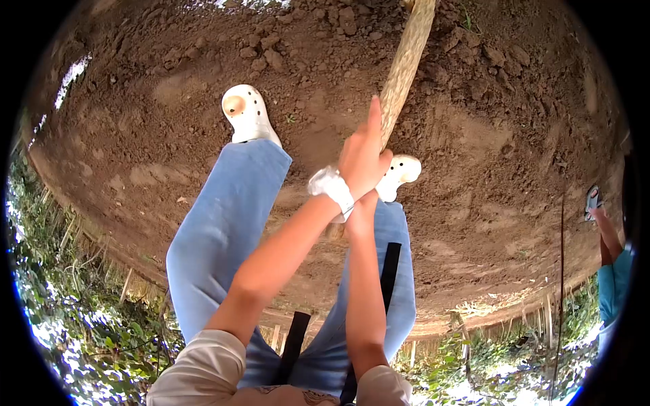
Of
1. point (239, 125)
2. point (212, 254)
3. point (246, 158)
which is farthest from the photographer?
point (239, 125)

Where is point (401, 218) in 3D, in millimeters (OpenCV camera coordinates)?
(218, 41, 543)

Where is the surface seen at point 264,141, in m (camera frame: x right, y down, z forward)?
(-0.136, -0.147, 0.467)

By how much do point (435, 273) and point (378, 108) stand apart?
4.185 feet

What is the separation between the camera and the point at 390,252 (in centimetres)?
45.4

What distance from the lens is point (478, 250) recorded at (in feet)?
3.07

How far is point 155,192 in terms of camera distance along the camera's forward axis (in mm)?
897

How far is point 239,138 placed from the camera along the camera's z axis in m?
0.48

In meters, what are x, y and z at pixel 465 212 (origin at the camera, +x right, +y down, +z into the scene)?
(0.601, 0.038, 0.728)

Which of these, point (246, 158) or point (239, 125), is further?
point (239, 125)

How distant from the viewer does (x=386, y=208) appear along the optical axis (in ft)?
1.74

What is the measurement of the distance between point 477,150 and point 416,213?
0.35m

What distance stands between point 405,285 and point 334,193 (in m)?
0.30

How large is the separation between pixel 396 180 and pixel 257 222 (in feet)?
1.20

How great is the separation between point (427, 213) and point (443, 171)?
223mm

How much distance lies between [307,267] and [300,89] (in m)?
1.05

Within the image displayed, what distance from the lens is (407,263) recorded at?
449 mm

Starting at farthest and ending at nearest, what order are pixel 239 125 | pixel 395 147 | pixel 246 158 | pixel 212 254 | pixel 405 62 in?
1. pixel 395 147
2. pixel 239 125
3. pixel 246 158
4. pixel 212 254
5. pixel 405 62

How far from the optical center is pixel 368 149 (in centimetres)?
25.4

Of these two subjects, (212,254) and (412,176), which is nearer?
(212,254)

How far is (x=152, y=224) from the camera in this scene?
1269mm

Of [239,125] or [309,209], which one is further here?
[239,125]

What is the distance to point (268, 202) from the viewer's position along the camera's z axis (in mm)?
425
